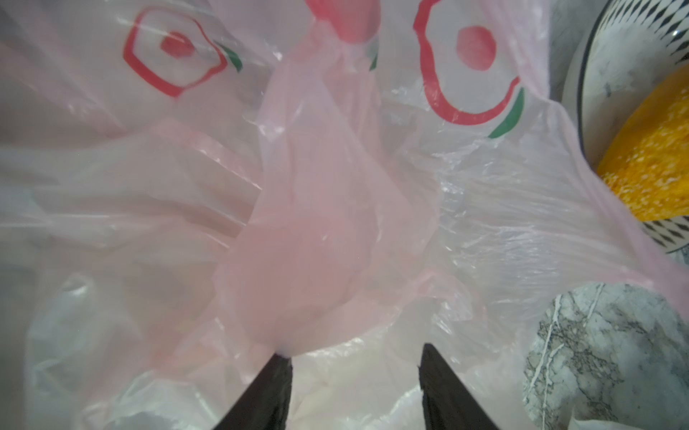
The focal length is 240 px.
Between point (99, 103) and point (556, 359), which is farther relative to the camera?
point (556, 359)

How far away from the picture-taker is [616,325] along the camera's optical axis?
9.65 inches

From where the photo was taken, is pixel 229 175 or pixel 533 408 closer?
pixel 229 175

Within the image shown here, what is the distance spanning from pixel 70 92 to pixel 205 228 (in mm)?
84

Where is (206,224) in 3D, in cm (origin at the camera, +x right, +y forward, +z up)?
(-8.3, 13.6, -0.3)

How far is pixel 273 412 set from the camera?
7.3 centimetres

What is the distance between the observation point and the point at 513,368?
206mm

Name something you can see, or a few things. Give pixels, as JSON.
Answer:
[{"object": "pink bag", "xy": [316, 223]}]

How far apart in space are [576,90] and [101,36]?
27.8 centimetres

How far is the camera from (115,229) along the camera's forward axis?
12.3 centimetres

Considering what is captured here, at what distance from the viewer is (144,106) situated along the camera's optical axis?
12.7 centimetres

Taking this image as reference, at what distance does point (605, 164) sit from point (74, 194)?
321 millimetres

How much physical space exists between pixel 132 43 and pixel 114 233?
91 millimetres

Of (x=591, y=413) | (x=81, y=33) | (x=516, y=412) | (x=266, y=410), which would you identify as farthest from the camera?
(x=591, y=413)

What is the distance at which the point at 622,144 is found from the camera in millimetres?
169

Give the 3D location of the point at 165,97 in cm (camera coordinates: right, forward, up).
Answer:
(-10.1, 13.0, 6.2)

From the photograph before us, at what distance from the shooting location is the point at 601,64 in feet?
0.67

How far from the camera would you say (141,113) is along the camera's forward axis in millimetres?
127
